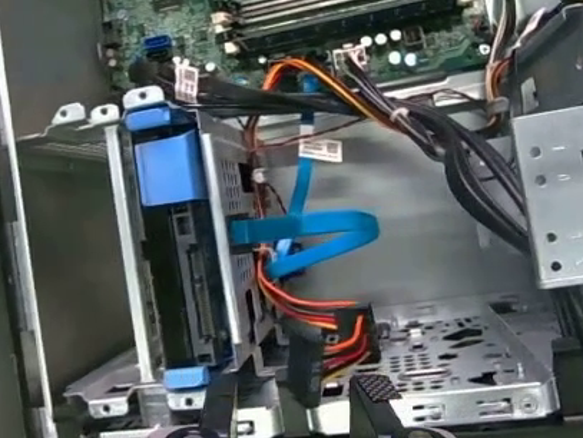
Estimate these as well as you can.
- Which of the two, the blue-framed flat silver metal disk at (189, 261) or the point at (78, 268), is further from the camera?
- The point at (78, 268) is the farther one.
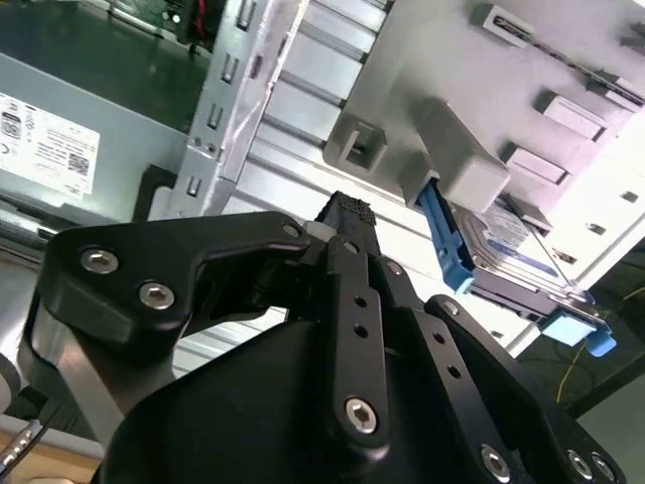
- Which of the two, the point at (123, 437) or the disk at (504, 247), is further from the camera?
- The disk at (504, 247) is the farther one.
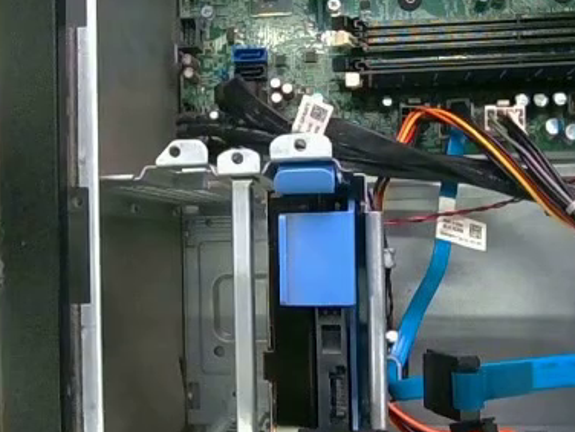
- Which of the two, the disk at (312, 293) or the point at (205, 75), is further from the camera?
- The point at (205, 75) is the farther one.
